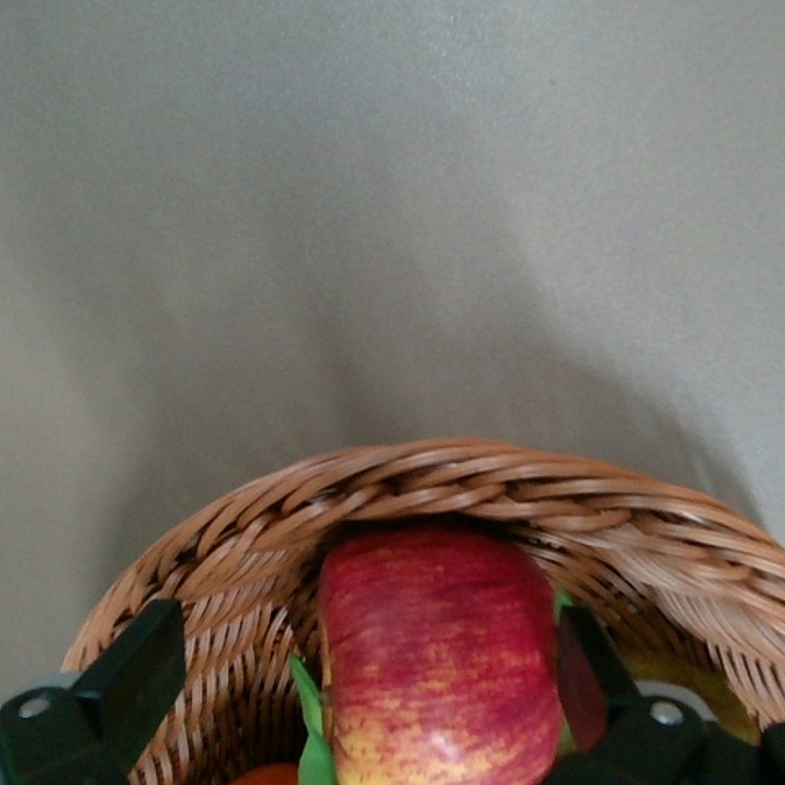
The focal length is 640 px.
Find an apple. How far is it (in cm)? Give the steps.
Position in the image: (437, 656)
Opposite edges: (324, 664), (555, 651)
Size in pixels = sqrt((555 - 324)**2 + (664 - 651)**2) = 231 px
Physical size ~ 5.3 cm
Depth = focal length * physical size / size in pixels = 640 * 5.3 / 231 = 14.7 cm
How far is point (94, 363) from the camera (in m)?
0.22
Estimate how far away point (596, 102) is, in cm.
18.5
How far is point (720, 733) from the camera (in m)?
0.10
